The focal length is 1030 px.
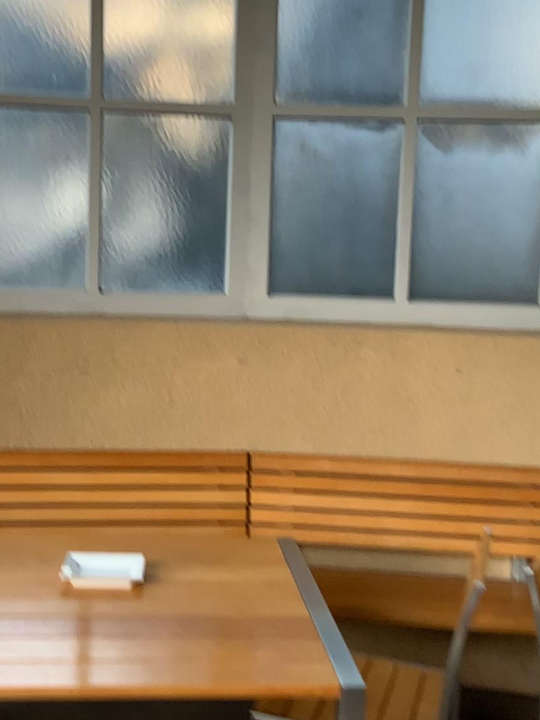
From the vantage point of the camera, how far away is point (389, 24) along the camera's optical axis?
12.0 feet

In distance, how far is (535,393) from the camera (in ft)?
12.0

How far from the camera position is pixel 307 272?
3.79 metres

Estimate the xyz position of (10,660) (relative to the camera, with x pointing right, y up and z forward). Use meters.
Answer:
(-0.50, -0.58, 2.00)

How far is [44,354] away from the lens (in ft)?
11.8

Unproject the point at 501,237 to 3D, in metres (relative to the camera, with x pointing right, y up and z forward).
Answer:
(0.83, 0.44, 3.74)

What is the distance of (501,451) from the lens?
366 cm

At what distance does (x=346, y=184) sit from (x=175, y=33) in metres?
0.82

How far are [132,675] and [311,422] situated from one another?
1770 millimetres

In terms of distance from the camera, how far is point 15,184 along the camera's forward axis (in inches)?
143

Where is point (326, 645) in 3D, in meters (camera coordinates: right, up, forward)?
(0.12, -0.60, 2.19)

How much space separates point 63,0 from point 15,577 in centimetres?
208

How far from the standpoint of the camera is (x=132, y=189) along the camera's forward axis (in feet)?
12.1

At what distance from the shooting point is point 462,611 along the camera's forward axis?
2.38m

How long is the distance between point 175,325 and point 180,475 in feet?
1.74

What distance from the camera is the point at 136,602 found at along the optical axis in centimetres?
235

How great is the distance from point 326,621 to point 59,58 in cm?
226

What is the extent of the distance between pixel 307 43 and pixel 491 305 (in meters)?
1.16
